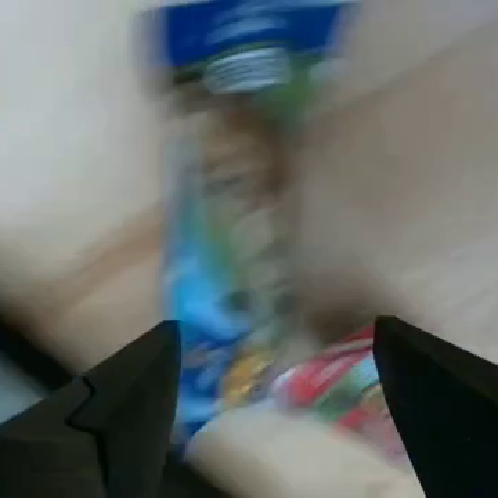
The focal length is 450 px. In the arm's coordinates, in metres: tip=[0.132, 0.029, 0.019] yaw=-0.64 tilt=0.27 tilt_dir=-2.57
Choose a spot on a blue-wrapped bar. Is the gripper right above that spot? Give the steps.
Blue-wrapped bar: at (230, 277)
Where the gripper would land: (275, 309)
Gap right in the picture ≈ -0.012 m
Gap up in the picture ≈ 0.010 m
Picture right, in the arm's axes = (cos(yaw), sin(yaw)) = (cos(-0.64), sin(-0.64)) = (0.802, -0.597)
Picture up, in the arm's axes = (-sin(yaw), cos(yaw)) = (0.597, 0.802)
Move = gap right × picture right + gap up × picture up = -0.012 × (0.802, -0.597) + 0.010 × (0.597, 0.802) = (-0.004, 0.015) m
Target = tip + move = (0.132, 0.029) + (-0.004, 0.015) = (0.128, 0.044) m
Length of the move = √((-0.004)² + 0.015²) = 0.016 m
Lined up (within 0.02 m)? 0.016 < 0.02, so yes
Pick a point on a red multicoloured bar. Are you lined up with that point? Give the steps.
Red multicoloured bar: at (342, 388)
Where the gripper would land: (275, 309)
Gap right in the picture ≈ 0.020 m
Gap up in the picture ≈ -0.031 m
Picture right, in the arm's axes = (cos(yaw), sin(yaw)) = (cos(-0.64), sin(-0.64)) = (0.802, -0.597)
Picture up, in the arm's axes = (-sin(yaw), cos(yaw)) = (0.597, 0.802)
Move = gap right × picture right + gap up × picture up = 0.020 × (0.802, -0.597) + (-0.031) × (0.597, 0.802) = (-0.002, -0.037) m
Target = tip + move = (0.132, 0.029) + (-0.002, -0.037) = (0.130, -0.008) m
Length of the move = √((-0.002)² + (-0.037)²) = 0.037 m
Lined up (within 0.02 m)? 0.037 ≥ 0.02, so no
